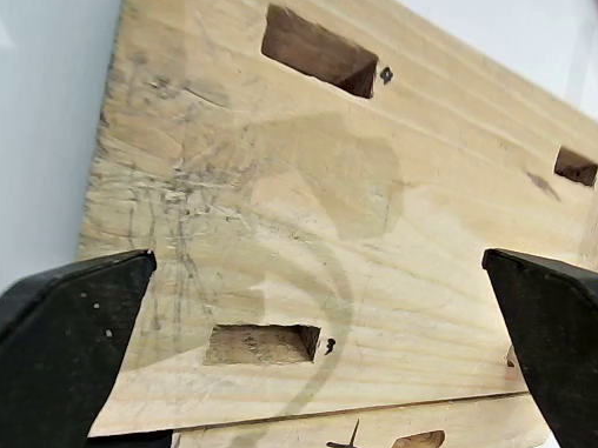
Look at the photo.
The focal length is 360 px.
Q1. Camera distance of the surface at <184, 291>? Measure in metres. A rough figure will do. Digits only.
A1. 0.11

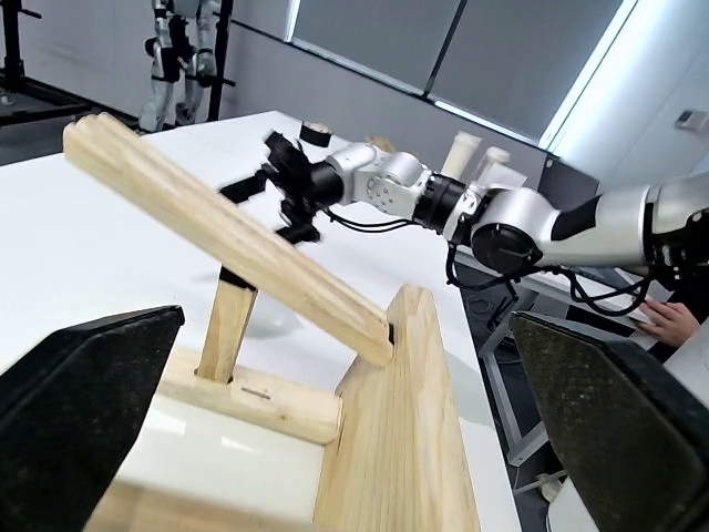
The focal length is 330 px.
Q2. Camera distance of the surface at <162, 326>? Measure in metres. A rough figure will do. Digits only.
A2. 0.08

